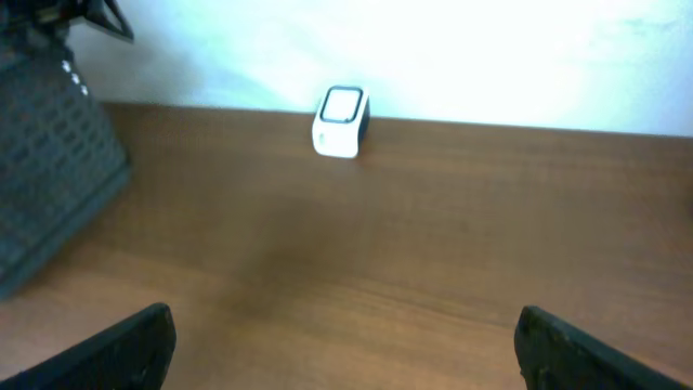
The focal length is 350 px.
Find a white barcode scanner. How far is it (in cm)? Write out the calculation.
Position in the image: (340, 124)
Endpoints: (334, 156), (348, 87)
Span in pixels = √((348 − 334)² + (156 − 87)²) = 70 px
True span ≈ 13.6 cm
Distance from the camera = focal length × true span / span in pixels = 350 × 13.6 / 70 = 68.0 cm
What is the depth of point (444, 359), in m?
0.41
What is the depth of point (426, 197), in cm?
58.3
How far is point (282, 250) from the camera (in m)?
0.55
